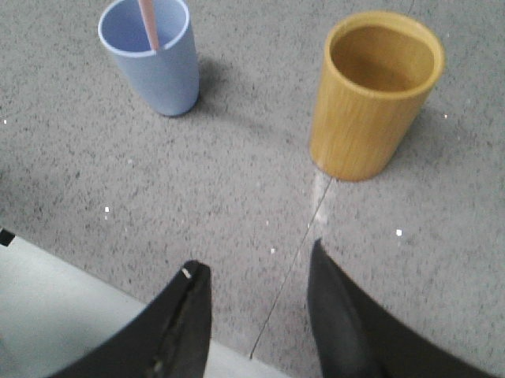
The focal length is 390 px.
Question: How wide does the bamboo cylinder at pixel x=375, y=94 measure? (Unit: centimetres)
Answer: 8.1 centimetres

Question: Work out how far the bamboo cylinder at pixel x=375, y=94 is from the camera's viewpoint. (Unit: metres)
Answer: 0.256 metres

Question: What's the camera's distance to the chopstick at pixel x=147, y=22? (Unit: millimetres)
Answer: 259 millimetres

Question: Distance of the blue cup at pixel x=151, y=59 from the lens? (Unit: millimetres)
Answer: 320 millimetres

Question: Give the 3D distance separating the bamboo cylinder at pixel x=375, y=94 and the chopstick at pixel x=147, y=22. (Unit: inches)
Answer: 6.2 inches

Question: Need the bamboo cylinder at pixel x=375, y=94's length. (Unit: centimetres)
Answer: 14.4 centimetres

